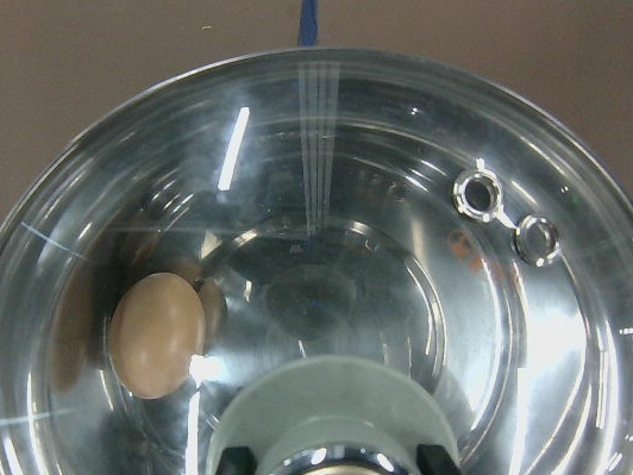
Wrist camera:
Q: Is the egg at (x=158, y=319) under 0.07 metres wide? Answer in JSON.
A: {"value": true}
Q: For the egg, the stationary target, which direction must the lid be moved horizontally in the image? Answer in JSON.
A: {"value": "left"}
